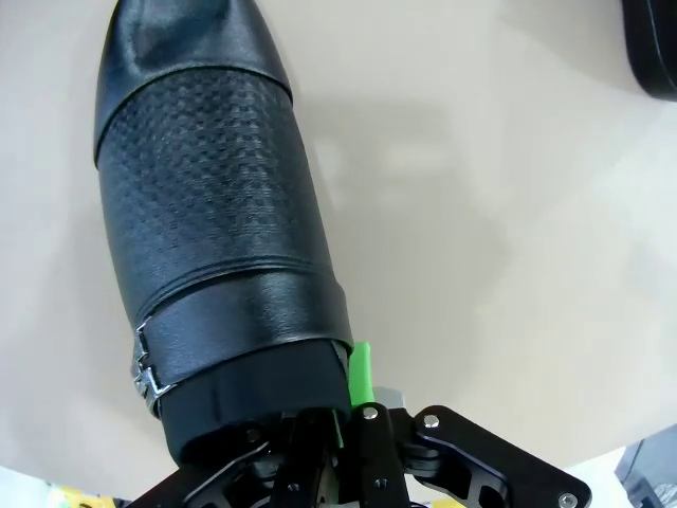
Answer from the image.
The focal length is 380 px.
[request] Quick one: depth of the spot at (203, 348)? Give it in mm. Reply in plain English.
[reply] The spot at (203, 348) lies at roughly 92mm from the camera.
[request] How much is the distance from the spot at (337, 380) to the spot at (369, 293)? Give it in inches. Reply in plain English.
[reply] The Euclidean distance from the spot at (337, 380) to the spot at (369, 293) measures 3.6in.
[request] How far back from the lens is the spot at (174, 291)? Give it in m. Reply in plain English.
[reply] The z-distance from the camera to the spot at (174, 291) is 0.097m.
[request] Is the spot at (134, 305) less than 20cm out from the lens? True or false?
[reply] true
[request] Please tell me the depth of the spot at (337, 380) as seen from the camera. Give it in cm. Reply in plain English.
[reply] From where the picture was taken, the spot at (337, 380) is about 10.3cm away.
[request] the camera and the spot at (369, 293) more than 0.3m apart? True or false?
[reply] false
